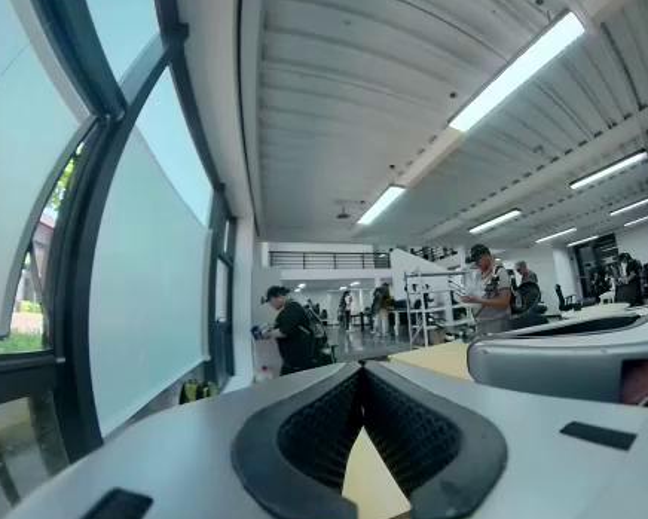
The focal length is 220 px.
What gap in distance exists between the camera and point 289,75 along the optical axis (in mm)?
1415

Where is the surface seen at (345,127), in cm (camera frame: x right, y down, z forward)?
(17.4, -125.6, 194.3)

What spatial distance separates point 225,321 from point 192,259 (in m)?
1.188

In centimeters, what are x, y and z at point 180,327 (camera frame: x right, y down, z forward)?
(-104.9, 49.0, 150.7)

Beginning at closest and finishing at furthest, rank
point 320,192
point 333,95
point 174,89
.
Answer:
1. point 174,89
2. point 333,95
3. point 320,192

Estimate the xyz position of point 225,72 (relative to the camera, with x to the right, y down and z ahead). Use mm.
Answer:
(-662, -1161, 1144)

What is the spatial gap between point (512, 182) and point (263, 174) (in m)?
3.597

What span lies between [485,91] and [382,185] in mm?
1915

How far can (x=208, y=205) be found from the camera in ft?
7.397

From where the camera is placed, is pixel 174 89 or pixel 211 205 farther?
pixel 211 205

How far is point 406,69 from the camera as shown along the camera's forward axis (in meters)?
1.290

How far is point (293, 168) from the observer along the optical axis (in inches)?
103.07

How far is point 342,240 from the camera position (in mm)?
4418

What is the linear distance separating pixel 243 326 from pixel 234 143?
2.204 metres

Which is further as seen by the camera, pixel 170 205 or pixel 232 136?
pixel 232 136

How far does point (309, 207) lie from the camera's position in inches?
142.19

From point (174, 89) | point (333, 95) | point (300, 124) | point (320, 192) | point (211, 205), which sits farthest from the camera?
point (320, 192)

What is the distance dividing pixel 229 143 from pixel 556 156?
12.716 ft

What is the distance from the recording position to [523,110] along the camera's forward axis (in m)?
1.406

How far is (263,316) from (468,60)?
3.480m

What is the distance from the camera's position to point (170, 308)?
4.458 ft

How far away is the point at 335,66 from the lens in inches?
52.56

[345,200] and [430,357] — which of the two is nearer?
[430,357]
